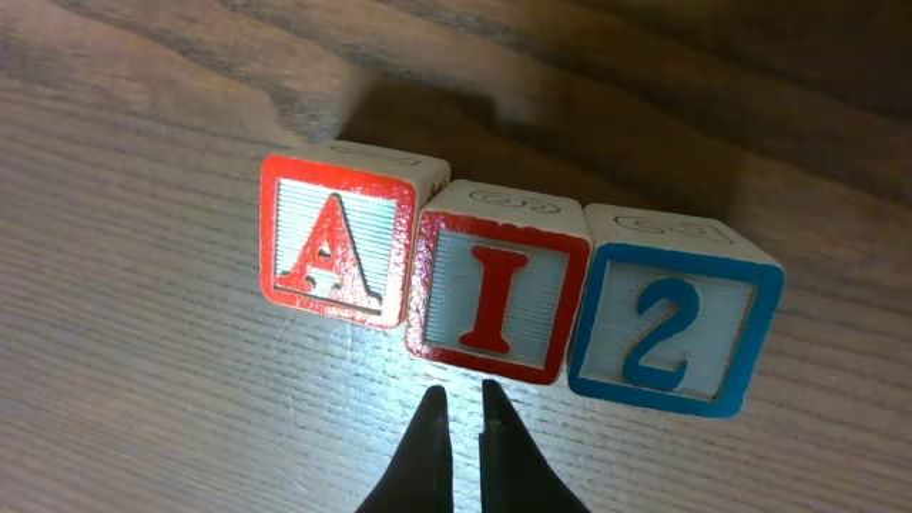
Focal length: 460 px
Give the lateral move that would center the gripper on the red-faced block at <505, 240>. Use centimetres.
Right by 0.9 cm.
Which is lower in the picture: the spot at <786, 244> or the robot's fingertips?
The robot's fingertips.
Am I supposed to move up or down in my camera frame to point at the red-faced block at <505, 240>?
Up.
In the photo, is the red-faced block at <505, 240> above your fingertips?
Yes.
